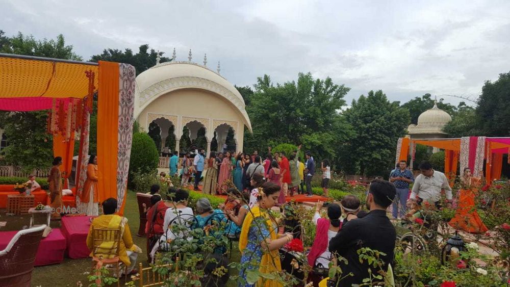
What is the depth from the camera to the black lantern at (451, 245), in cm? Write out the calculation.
Edge pixels: (440, 258), (464, 241)
Actual span across the line of sight ≈ 27.7 cm
Span in pixels = √((464 − 440)² + (258 − 241)²) = 29 px
Focal length ≈ 360 px
Depth = focal length × actual span / span in pixels = 360 × 27.7 / 29 = 343.9 cm
